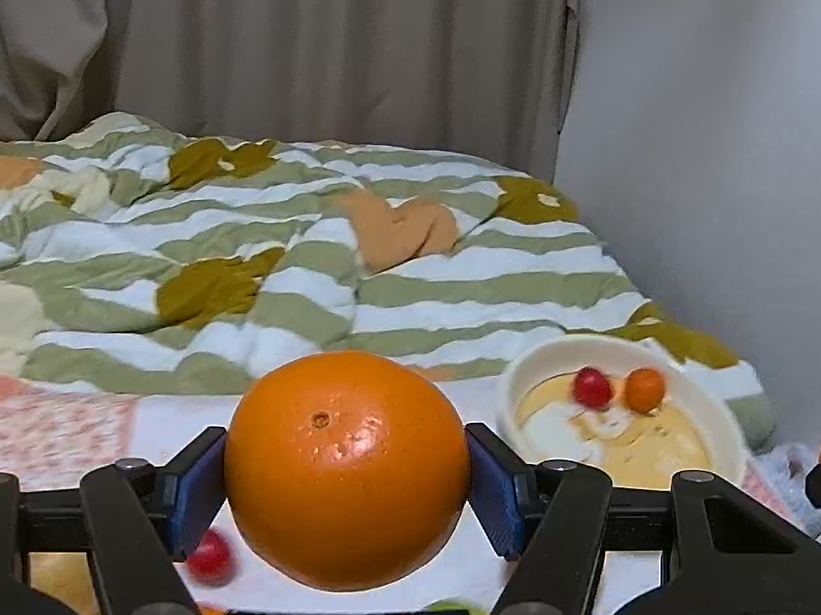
- Along the image's horizontal, which way should someone push the red cherry tomato near (593, 392) to move it toward the large orange near (346, 471), left or right?
- Left
- Which way should a wrist camera swing, left or right, to re-center its view from the large orange near (346, 471) to the red cherry tomato near (593, 392)?
- Right
